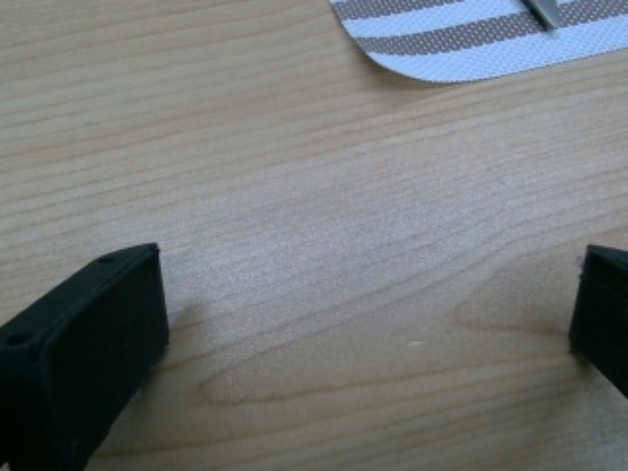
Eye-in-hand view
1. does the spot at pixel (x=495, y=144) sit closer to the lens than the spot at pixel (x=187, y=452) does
No.
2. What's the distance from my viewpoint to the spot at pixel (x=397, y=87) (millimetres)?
Roughly 132 mm from the viewpoint.
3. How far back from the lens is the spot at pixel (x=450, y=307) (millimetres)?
It's 101 mm away.
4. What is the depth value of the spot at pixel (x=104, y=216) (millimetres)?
Roughly 114 mm.
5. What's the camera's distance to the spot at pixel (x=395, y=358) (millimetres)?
The spot at pixel (x=395, y=358) sits about 96 mm away.
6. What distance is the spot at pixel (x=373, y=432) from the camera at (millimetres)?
The depth is 89 mm.
